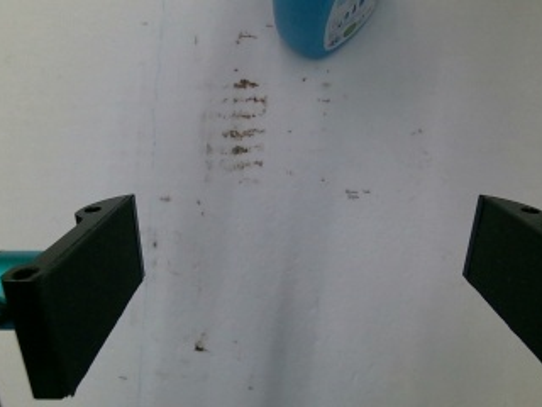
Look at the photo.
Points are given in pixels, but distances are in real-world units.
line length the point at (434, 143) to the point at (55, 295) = 23.4 centimeters
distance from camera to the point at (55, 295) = 6.7 centimeters
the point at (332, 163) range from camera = 24.5 centimeters
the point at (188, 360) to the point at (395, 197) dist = 17.7 centimeters
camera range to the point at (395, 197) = 24.1 centimeters
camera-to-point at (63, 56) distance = 26.1 centimeters
